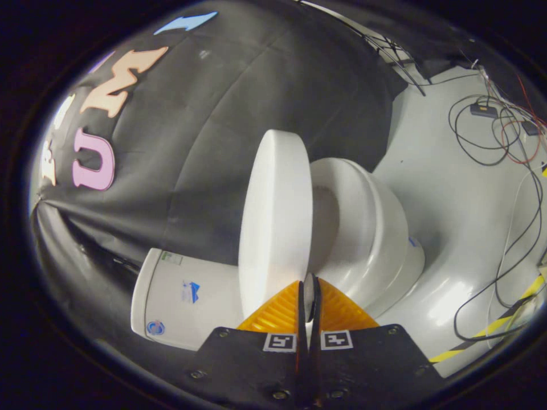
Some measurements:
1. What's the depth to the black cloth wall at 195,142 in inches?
around 22.8 inches
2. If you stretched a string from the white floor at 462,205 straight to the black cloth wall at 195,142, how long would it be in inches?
around 35.7 inches
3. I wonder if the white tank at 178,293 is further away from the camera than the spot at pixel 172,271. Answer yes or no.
no
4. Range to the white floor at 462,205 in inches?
around 13.7 inches
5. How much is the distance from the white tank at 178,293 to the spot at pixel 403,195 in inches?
around 32.7 inches
